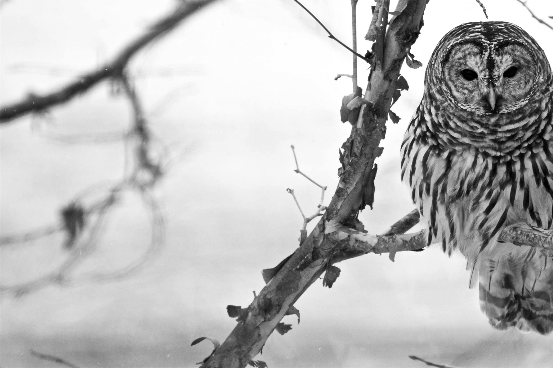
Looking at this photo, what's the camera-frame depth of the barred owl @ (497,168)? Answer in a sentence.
Looking through the camera, the barred owl @ (497,168) is about 1.470 m away.
